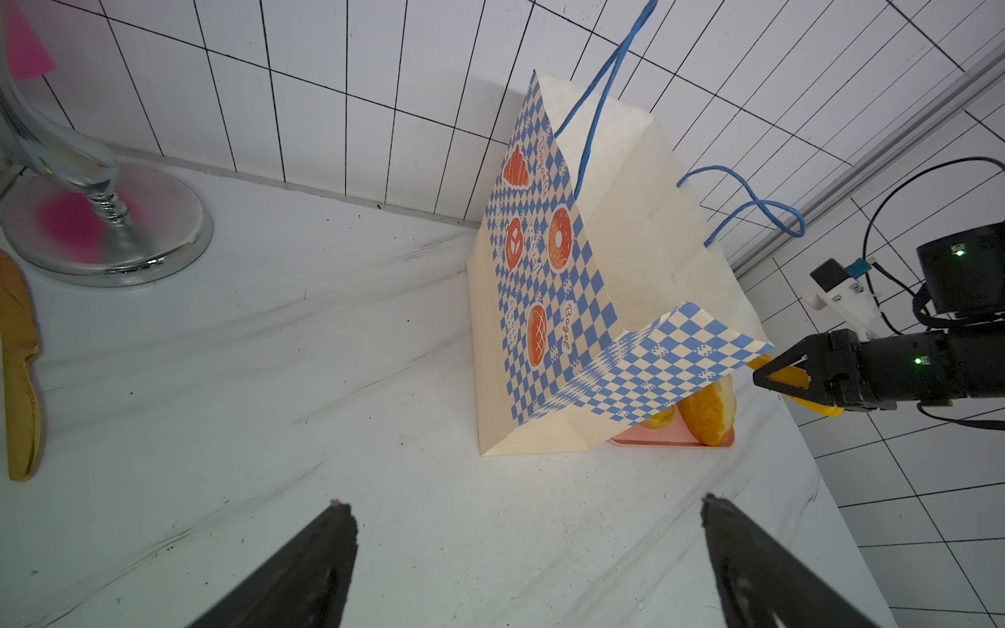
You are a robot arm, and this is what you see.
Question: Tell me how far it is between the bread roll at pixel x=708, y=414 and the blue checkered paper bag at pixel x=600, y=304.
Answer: 0.373 m

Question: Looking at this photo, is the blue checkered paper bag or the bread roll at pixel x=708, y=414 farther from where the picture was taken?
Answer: The bread roll

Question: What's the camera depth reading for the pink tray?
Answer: 0.544 m

